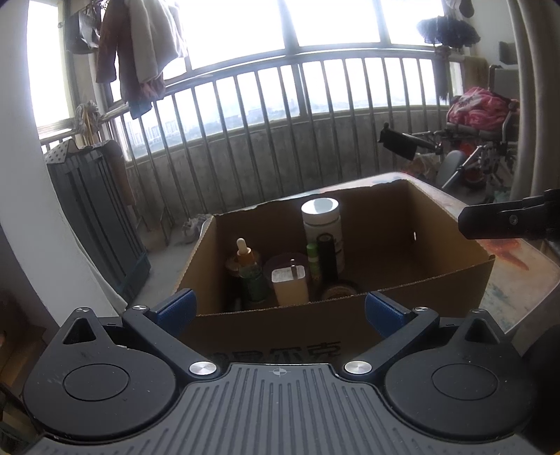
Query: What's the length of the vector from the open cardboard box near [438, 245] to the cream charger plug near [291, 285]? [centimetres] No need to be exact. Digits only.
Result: 21
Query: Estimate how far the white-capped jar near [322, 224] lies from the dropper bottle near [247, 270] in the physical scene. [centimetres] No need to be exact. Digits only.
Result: 12
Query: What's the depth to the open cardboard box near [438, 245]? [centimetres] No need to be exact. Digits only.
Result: 31
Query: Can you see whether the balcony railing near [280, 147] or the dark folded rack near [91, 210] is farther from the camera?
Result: balcony railing
